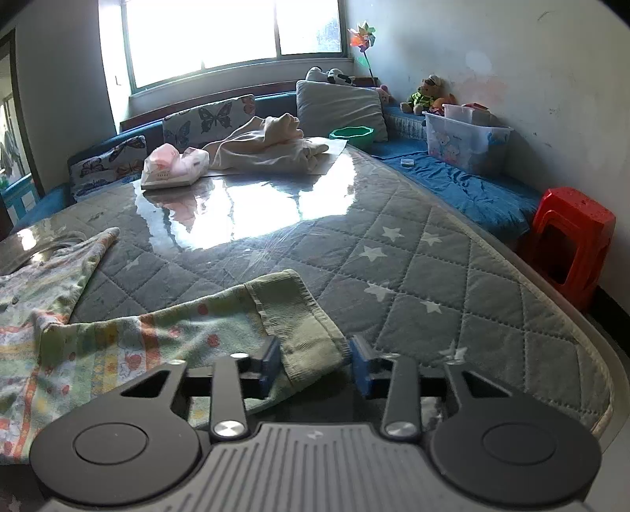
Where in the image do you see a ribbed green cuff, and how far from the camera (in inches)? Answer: (303,319), 7.3in
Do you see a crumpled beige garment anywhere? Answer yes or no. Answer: yes
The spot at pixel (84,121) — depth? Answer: around 53.9in
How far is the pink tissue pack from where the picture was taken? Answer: around 16.8in
